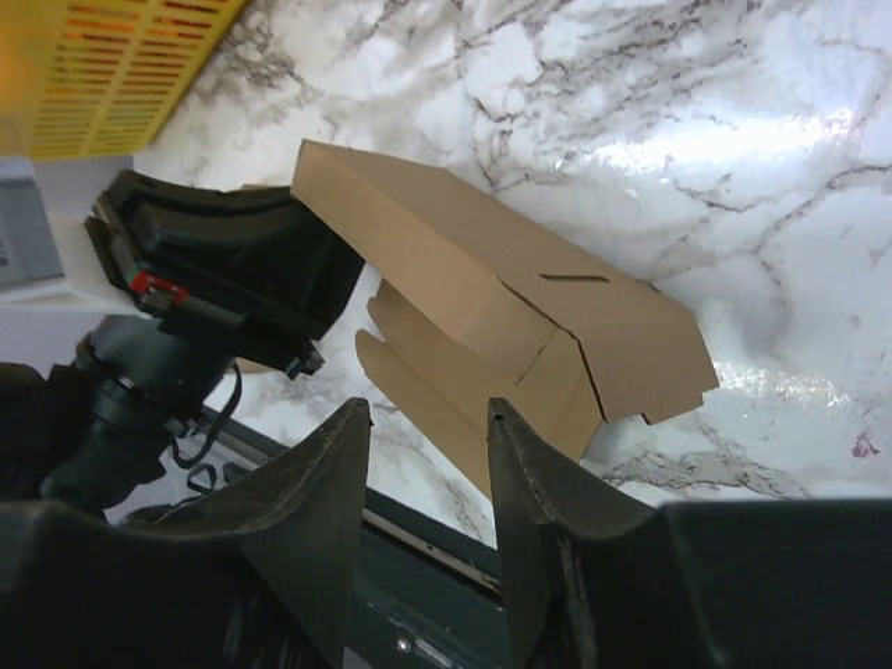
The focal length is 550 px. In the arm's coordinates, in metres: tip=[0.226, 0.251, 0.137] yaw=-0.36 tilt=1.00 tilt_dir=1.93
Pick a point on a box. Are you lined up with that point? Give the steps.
Box: at (488, 300)
Spot straight below the gripper: (637, 344)
Gap right in the picture ≈ 0.002 m
Gap up in the picture ≈ 0.028 m
Picture right, in the arm's axes = (cos(yaw), sin(yaw)) = (cos(-0.36), sin(-0.36)) = (0.936, -0.352)
Picture up, in the arm's axes = (-sin(yaw), cos(yaw)) = (0.352, 0.936)
Move = gap right × picture right + gap up × picture up = 0.002 × (0.936, -0.352) + 0.028 × (0.352, 0.936) = (0.012, 0.026) m
Target = tip + move = (0.226, 0.251) + (0.012, 0.026) = (0.238, 0.277) m
Length of the move = √(0.012² + 0.026²) = 0.029 m
Lined up (within 0.02 m)? 0.029 ≥ 0.02, so no
